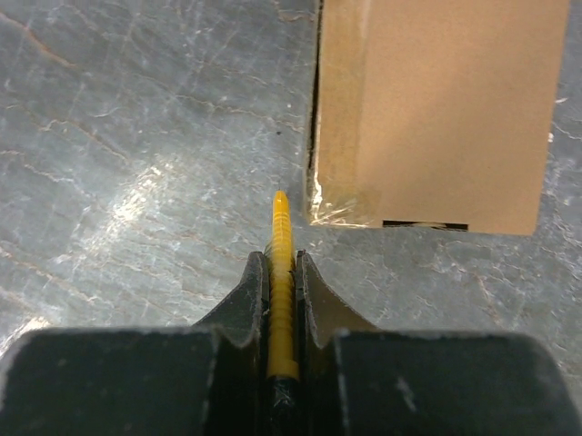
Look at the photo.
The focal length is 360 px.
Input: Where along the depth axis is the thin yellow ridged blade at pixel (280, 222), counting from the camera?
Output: 16.0 centimeters
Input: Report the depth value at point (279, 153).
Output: 22.1 centimeters
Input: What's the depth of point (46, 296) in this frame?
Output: 22.7 centimeters
